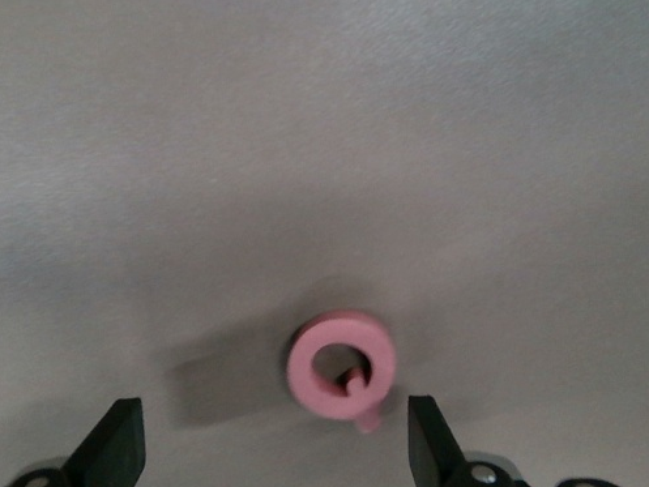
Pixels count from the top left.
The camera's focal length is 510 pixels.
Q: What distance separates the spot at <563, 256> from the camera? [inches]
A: 6.1 in
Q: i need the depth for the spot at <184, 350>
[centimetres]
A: 16.0 cm
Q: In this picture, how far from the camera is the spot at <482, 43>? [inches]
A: 5.6 in
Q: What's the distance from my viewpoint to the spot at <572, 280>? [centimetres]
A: 15.7 cm
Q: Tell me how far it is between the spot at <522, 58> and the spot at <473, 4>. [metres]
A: 0.021 m
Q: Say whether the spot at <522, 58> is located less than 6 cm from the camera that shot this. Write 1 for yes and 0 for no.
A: 0
